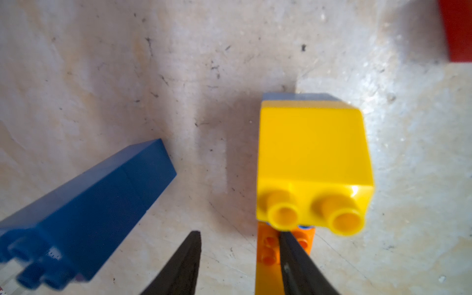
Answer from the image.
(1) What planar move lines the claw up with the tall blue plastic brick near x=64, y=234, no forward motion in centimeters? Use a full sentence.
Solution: Before approaching the tall blue plastic brick near x=64, y=234, the arm must first move 6.7 cm left and 3.1 cm up.
